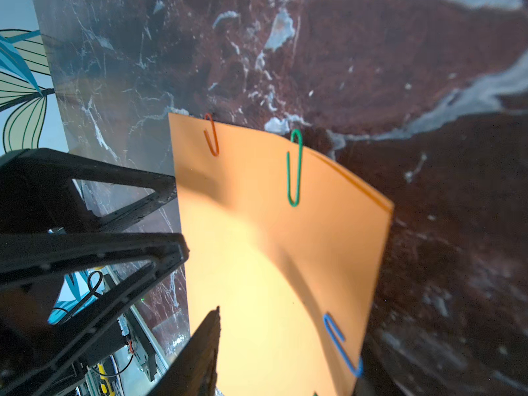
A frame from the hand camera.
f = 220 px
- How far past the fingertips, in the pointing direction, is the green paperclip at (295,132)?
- Estimated 3 cm.
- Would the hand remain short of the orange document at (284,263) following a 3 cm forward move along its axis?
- no
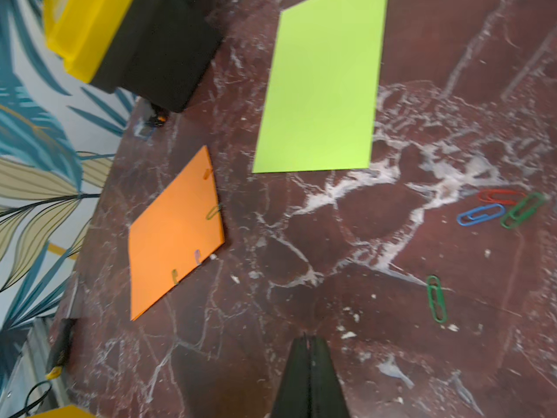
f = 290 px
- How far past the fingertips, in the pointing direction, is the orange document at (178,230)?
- Estimated 27 cm.
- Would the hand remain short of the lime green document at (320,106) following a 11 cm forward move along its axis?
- yes
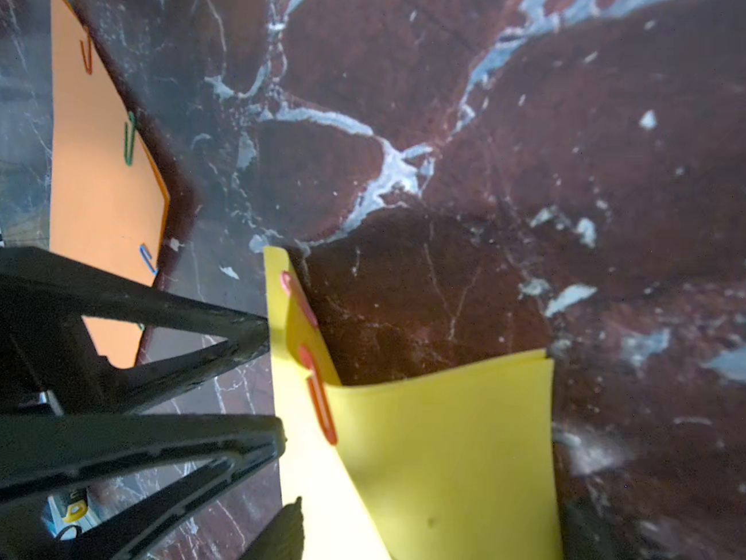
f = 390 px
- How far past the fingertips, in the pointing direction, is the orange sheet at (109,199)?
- Estimated 16 cm.
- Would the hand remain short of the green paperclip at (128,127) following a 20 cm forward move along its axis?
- no
